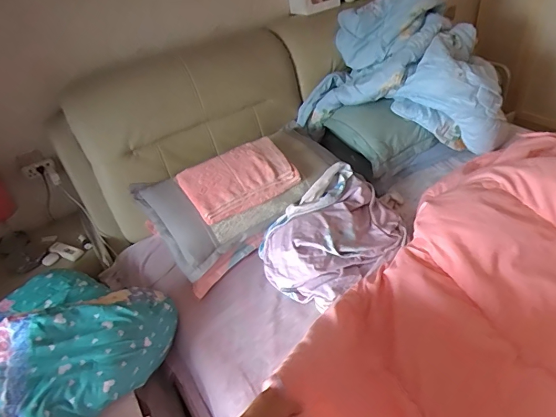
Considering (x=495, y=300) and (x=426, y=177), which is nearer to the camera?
(x=495, y=300)

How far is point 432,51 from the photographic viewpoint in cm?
154.9

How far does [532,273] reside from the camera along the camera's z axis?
3.584 ft

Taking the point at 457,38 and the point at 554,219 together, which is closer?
the point at 554,219

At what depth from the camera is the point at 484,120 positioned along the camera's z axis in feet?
5.100

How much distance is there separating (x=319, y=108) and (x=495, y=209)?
0.779 meters

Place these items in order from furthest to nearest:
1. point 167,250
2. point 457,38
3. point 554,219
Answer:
point 457,38 → point 167,250 → point 554,219

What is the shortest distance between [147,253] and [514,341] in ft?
3.783

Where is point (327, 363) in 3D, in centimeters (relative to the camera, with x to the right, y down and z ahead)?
(10.3, 32.3, 85.2)

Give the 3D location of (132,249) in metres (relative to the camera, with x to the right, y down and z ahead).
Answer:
(-0.535, 0.149, 1.501)

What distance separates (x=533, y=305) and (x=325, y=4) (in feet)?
4.729

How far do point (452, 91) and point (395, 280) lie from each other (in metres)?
0.798

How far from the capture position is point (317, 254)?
4.037ft

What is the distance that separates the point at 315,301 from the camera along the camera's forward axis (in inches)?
47.55

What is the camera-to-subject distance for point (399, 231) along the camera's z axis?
1349 millimetres

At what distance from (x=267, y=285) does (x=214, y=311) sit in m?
0.178

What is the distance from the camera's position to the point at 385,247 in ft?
4.231

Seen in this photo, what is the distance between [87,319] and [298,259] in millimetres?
589

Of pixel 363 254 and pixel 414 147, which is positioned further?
pixel 414 147

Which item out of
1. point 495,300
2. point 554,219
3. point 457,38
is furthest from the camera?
point 457,38

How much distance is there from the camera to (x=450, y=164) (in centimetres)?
167.9

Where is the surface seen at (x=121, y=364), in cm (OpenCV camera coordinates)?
(-38.1, 38.0, 99.6)

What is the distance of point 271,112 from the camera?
1.668 metres
